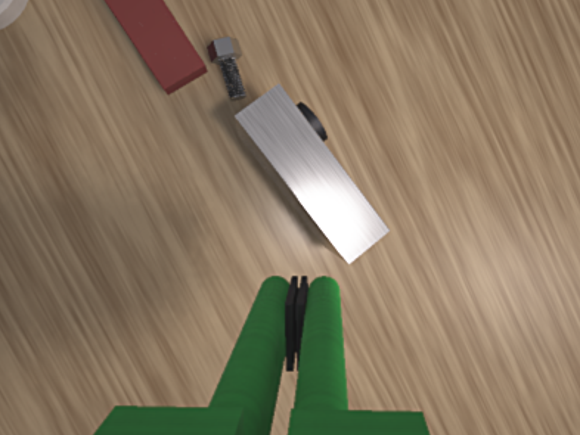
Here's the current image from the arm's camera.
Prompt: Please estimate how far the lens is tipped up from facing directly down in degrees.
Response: 6 degrees

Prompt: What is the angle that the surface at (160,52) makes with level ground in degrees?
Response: 0 degrees

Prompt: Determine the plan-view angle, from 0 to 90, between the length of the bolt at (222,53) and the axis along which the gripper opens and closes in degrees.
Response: 74 degrees

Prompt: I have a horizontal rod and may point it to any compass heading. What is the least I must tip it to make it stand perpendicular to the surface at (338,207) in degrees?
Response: 90 degrees

